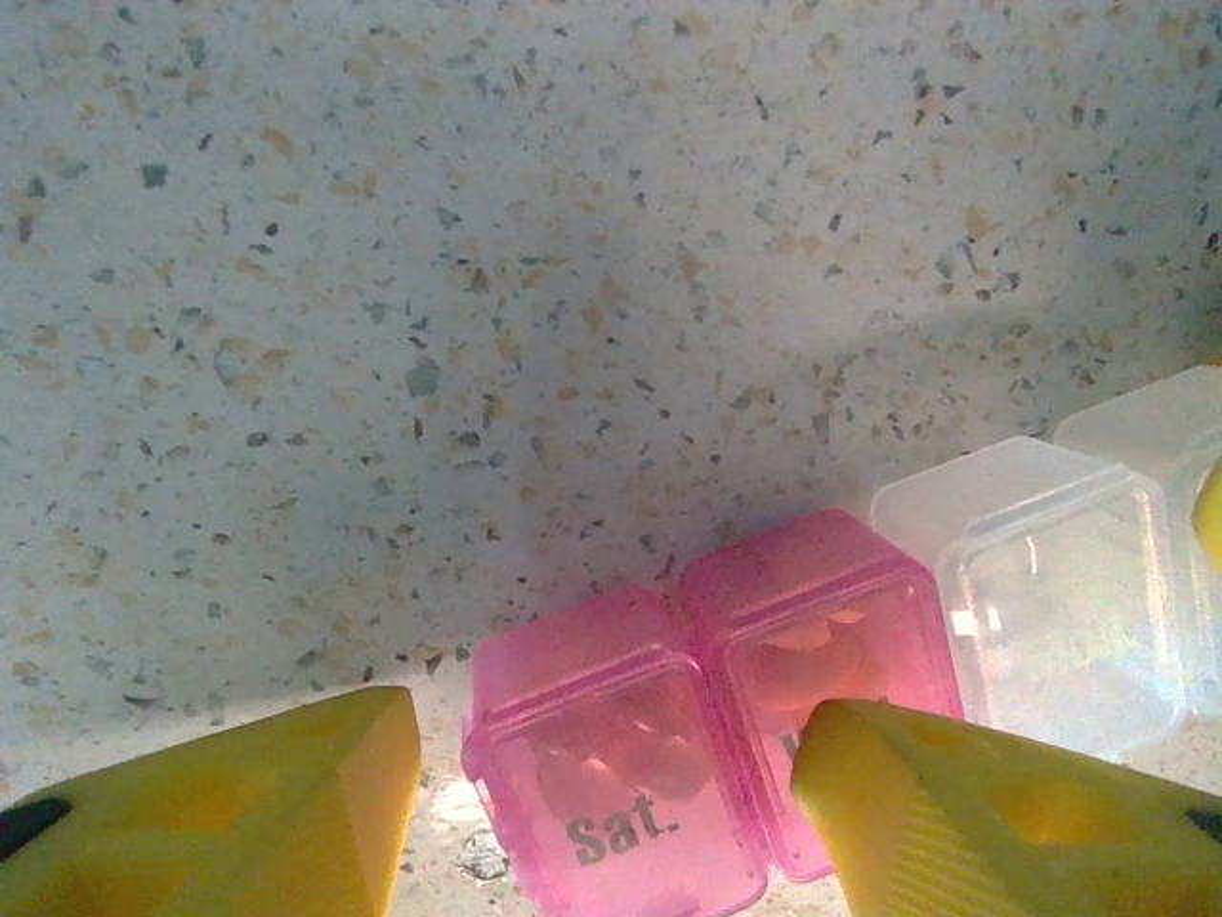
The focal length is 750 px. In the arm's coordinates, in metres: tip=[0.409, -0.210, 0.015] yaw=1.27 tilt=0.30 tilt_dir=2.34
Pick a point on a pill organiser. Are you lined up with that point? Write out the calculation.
Pill organiser: at (764, 631)
Going straight down, the gripper lands at: (621, 730)
Error right in the image ≈ 0.016 m
Error up in the image ≈ 0.015 m
Image right, in the arm's axes = (cos(yaw), sin(yaw)) = (cos(1.27), sin(1.27)) = (0.296, 0.955)
Image up, in the arm's axes = (-sin(yaw), cos(yaw)) = (-0.955, 0.296)
Move = error right × image right + error up × image up = 0.016 × (0.296, 0.955) + 0.015 × (-0.955, 0.296) = (-0.010, 0.020) m
Goal = tip + move = (0.409, -0.210) + (-0.010, 0.020) = (0.399, -0.190) m
Length of the move = √((-0.010)² + 0.020²) = 0.022 m
Lined up (within 0.02 m)? 0.022 ≥ 0.02, so no
